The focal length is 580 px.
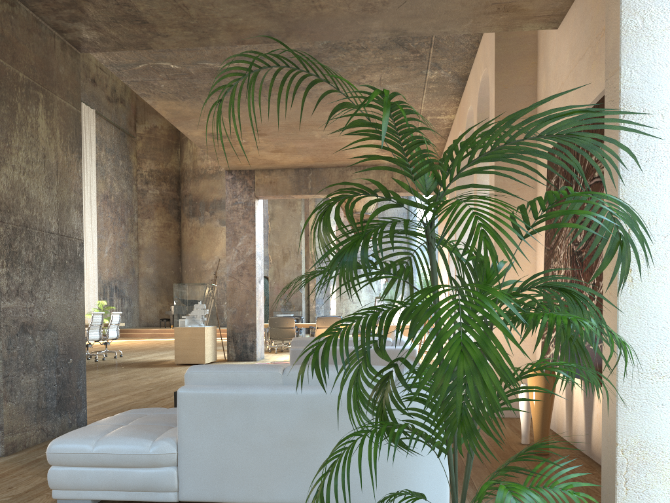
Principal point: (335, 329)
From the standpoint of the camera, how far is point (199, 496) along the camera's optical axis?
289 centimetres

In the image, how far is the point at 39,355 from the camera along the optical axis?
4.42 m

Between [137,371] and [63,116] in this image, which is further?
[137,371]

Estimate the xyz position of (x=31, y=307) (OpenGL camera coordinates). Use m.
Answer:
(-2.28, 0.16, -4.31)

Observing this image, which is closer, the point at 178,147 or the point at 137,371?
the point at 137,371

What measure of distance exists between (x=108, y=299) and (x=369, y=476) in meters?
22.5

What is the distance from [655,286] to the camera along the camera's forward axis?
245 cm

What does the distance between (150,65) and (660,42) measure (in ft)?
19.0

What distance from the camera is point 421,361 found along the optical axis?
11348 millimetres

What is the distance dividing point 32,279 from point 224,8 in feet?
8.16

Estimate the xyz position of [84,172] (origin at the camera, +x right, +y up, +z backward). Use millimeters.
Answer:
(-9162, 5718, -20994)

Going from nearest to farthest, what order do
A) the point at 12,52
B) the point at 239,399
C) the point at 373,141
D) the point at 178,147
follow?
the point at 239,399, the point at 12,52, the point at 373,141, the point at 178,147

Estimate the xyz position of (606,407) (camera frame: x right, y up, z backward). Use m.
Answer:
(1.22, -0.35, -2.59)

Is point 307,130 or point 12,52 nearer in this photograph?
point 12,52

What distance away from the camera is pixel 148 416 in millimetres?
3488

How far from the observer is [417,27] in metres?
4.59

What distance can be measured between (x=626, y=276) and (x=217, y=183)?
81.9 ft

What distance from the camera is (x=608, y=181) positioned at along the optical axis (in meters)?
2.56

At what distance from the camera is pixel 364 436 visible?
5.29 feet

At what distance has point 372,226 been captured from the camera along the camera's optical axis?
6.07 feet

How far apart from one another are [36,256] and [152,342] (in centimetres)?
1517

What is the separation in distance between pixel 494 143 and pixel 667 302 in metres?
1.24

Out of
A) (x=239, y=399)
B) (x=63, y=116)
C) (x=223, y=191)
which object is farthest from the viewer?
(x=223, y=191)
